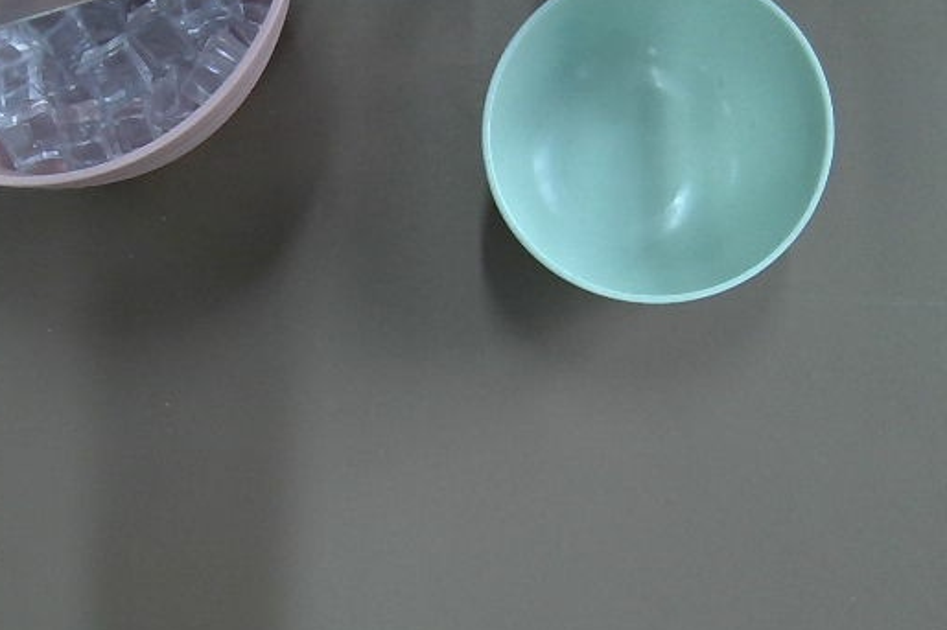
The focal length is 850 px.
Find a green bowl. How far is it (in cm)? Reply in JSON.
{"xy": [658, 111], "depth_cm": 38.4}
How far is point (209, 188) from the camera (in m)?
0.405
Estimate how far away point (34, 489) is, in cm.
40.6
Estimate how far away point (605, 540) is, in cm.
39.0
